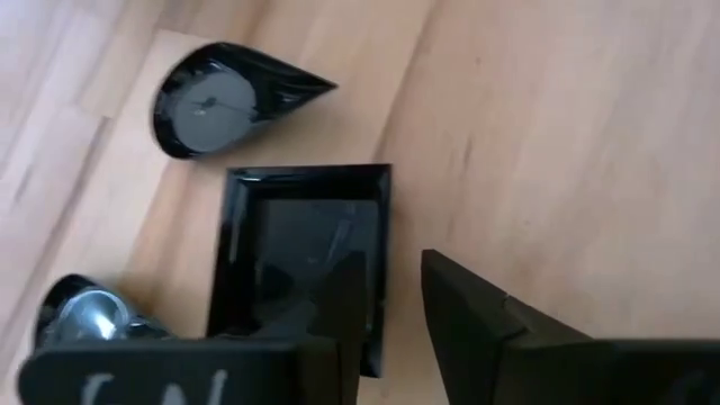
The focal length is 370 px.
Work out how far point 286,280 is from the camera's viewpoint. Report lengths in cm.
13.2 cm.
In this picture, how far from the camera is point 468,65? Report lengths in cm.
12.7 cm.
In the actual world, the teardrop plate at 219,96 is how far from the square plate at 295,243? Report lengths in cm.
6.8 cm.
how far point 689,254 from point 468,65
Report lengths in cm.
8.6 cm.
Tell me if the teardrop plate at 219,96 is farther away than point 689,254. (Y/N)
Y.
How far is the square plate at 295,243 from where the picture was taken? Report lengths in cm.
13.3 cm.
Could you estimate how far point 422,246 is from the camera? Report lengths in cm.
12.1 cm.
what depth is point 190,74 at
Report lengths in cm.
15.6 cm.
